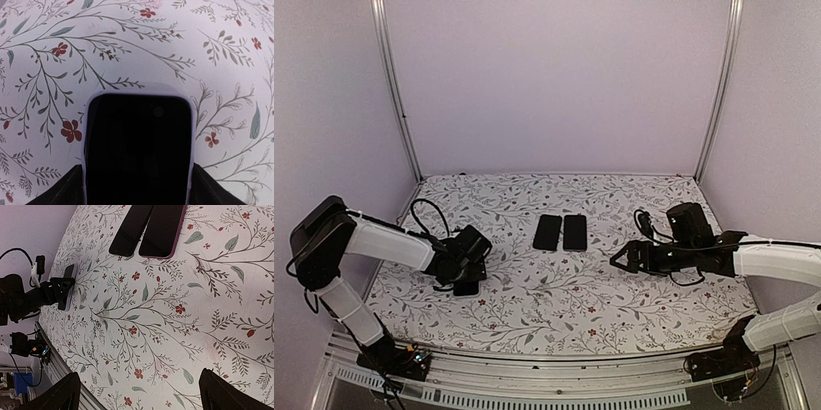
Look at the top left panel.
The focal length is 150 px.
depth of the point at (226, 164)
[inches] 3.8 inches from the camera.
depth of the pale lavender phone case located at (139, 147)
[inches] 3.7 inches from the camera.
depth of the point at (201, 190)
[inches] 2.8 inches from the camera.
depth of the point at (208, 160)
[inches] 3.8 inches from the camera.
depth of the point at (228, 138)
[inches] 3.9 inches from the camera.
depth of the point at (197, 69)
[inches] 4.4 inches from the camera.
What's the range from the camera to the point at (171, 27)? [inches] Depth: 4.7 inches.
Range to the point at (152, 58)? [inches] 4.5 inches.
